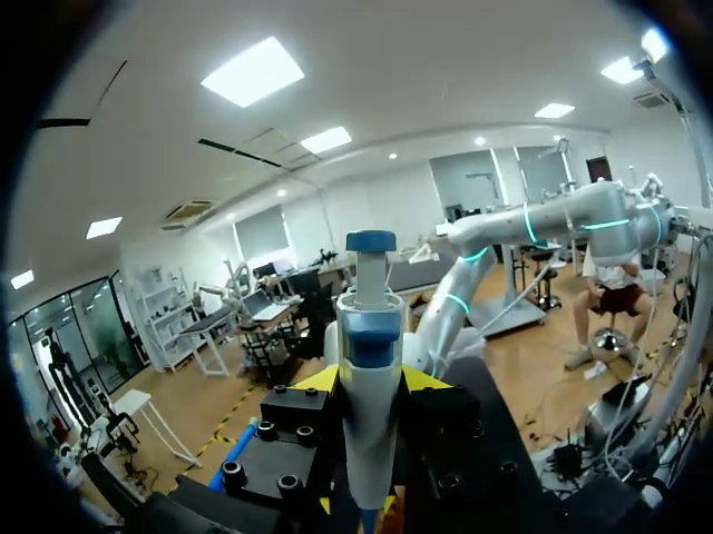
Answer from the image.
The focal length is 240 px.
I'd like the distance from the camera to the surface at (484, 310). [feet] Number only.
8.2
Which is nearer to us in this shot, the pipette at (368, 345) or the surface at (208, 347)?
pipette at (368, 345)
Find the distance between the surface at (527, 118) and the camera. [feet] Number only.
8.7
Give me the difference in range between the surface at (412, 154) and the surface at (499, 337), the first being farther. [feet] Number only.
7.2
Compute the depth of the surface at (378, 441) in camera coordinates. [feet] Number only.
0.3
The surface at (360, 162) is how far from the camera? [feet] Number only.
13.5
